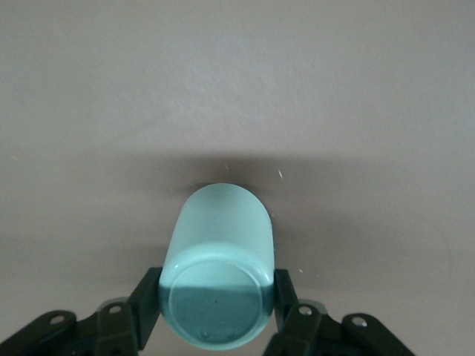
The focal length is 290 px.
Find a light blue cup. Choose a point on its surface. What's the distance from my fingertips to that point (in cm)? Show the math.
Where the fingertips would meet: at (220, 283), depth: about 16.4 cm
Light blue cup: at (217, 279), depth: about 13.4 cm
Ahead = object depth - fingertip depth = 13.4 - 16.4 = -3.0 cm
Right of the fingertips: about 0.0 cm
Down from the fingertips: about -1.2 cm
Total distance = sqrt(ahead^2 + right^2 + down^2) = sqrt((-3.0)^2 + 0.0^2 + (-1.2)^2) = 3.2 cm
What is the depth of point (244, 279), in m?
0.134
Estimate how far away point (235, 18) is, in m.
0.196
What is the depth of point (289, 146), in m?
0.211
